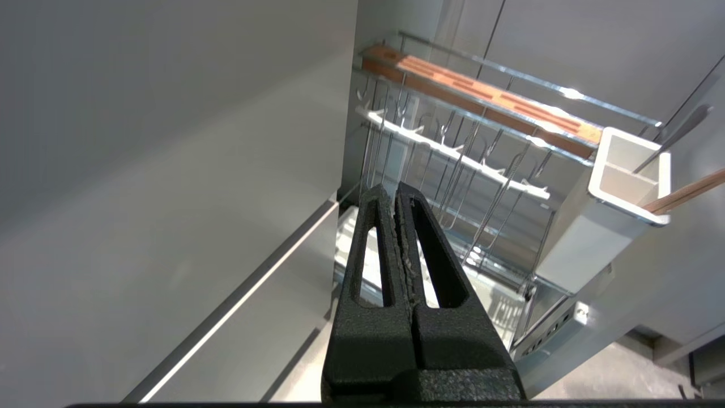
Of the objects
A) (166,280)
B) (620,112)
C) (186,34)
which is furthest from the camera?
(620,112)

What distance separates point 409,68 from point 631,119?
0.393 metres

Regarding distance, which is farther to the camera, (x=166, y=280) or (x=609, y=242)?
(x=609, y=242)

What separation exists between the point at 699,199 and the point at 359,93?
16.67 inches

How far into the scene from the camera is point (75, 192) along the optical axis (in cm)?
19.2

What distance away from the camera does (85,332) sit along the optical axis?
0.241 metres

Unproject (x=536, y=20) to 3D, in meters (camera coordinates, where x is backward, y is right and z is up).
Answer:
(-0.601, 0.281, 0.312)

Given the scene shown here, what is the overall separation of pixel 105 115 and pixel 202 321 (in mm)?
239

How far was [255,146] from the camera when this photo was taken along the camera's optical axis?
0.316 m

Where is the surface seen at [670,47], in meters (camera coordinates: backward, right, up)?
(-0.532, 0.444, 0.237)

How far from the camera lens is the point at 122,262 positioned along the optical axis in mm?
242

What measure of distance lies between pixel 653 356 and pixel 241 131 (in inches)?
40.53

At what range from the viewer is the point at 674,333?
2.584 ft

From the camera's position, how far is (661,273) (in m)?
0.367

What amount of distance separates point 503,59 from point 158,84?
621 mm

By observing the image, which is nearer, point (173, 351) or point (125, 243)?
point (125, 243)

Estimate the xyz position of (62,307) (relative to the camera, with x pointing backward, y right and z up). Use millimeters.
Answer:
(-218, -180, -58)

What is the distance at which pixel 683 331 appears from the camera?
774 millimetres

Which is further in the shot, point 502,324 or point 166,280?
point 502,324

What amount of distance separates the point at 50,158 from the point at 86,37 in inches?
2.33

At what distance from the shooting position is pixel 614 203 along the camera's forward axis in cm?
37.3

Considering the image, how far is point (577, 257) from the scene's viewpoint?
441 millimetres

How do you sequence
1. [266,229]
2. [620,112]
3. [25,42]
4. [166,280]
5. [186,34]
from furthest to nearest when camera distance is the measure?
[620,112], [266,229], [166,280], [186,34], [25,42]
